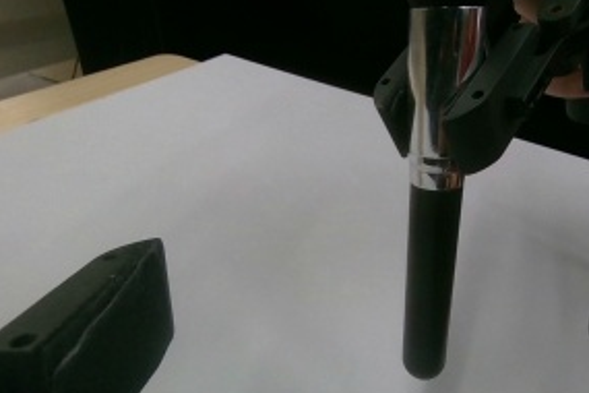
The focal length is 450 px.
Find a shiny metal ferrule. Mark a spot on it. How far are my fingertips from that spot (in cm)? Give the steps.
Where the fingertips would meet: at (373, 255), depth ≈ 11.4 cm
Shiny metal ferrule: at (445, 36), depth ≈ 11.8 cm
Ahead = object depth - fingertip depth = 11.8 - 11.4 = 0.4 cm
Right of the fingertips ≈ 1.9 cm
Down from the fingertips ≈ -5.7 cm
Distance = √(ahead² + right² + down²) = √(0.4² + 1.9² + (-5.7)²) = 6.0 cm
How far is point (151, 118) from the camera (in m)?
0.425
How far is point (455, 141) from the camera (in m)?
0.120
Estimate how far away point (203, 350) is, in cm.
23.0
